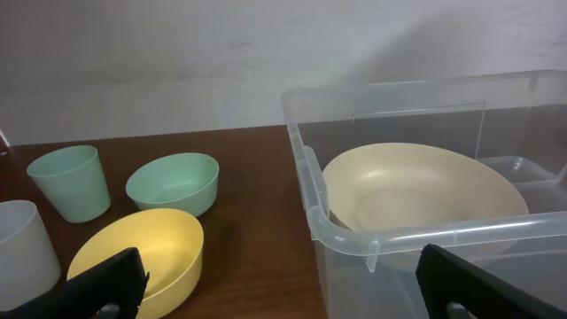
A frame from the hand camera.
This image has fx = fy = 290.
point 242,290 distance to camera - 277 mm.
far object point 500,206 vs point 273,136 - Point 273,136.
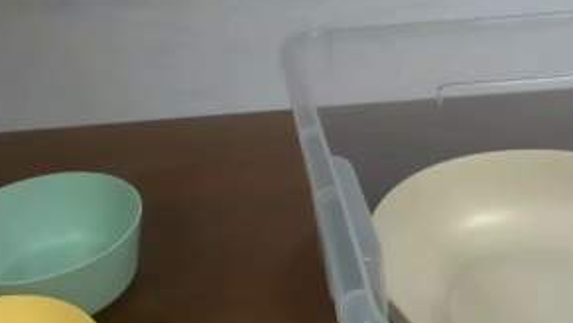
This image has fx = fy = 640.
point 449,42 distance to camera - 384 mm.
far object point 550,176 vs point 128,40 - Point 128,40.
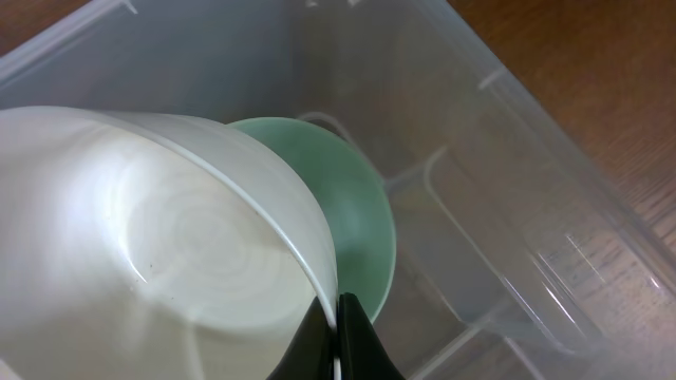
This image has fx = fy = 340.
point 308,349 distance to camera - 64 mm.
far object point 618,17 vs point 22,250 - Point 618,17.
